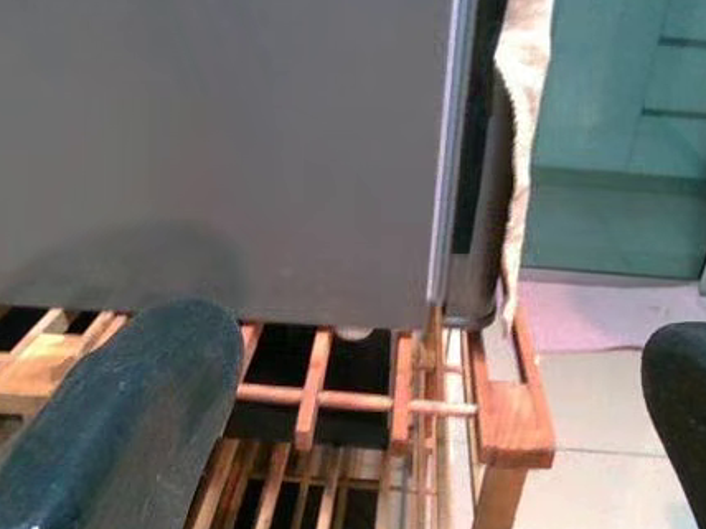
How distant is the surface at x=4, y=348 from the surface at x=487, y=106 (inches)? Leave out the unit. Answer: 12.0
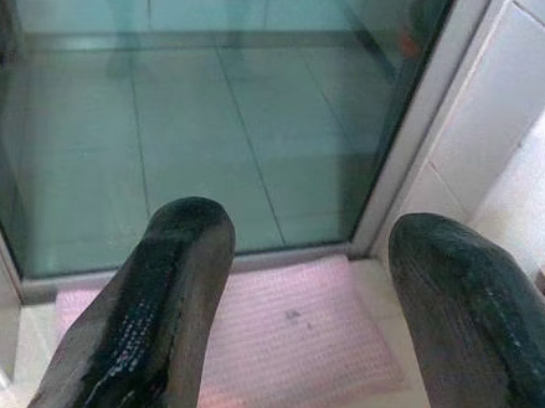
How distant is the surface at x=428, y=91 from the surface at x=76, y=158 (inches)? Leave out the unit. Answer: 21.0
